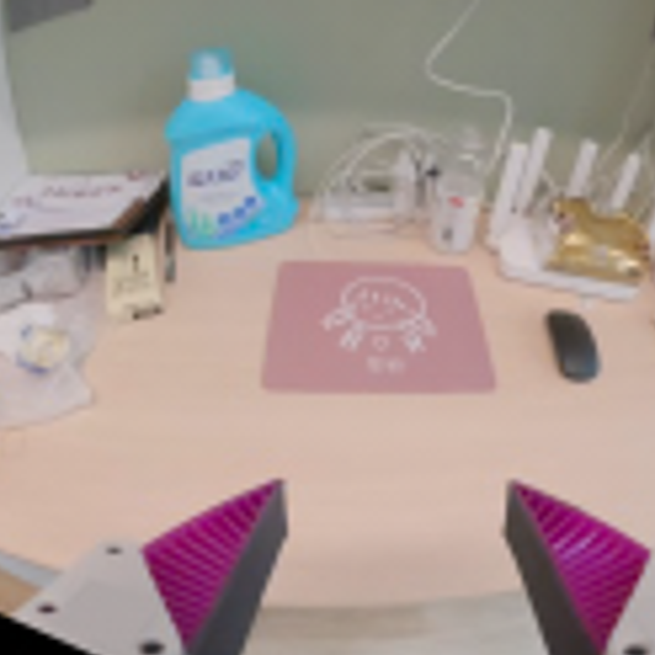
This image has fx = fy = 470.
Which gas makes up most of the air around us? Nitrogen makes up most of the air around us.
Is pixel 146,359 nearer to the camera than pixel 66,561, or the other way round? pixel 66,561
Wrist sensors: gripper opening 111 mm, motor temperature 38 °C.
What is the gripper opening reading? The gripper opening reads 111 mm.
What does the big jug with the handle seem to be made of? It seems to be made of plastic.
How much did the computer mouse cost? I can't tell the price of the mouse from a photo.
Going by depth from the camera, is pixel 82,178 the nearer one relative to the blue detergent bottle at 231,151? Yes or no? No
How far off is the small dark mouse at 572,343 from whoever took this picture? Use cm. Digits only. 50.0
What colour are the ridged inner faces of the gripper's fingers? They are a bright magenta-purple.
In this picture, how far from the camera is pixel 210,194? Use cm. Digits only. 59.2
